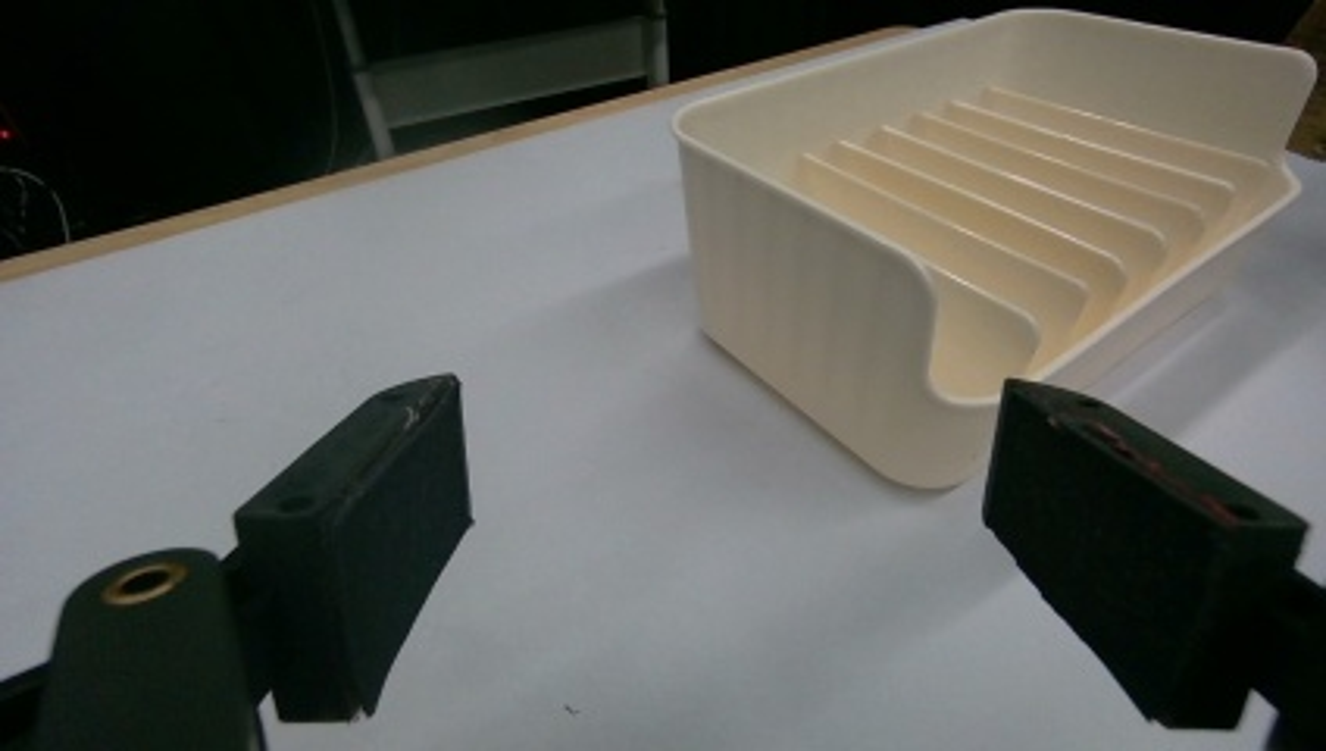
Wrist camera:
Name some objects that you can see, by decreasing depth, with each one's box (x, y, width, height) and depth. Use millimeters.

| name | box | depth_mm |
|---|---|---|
| grey metal frame | [332, 0, 337, 160] | 1511 |
| cream plastic dish rack | [672, 9, 645, 479] | 246 |

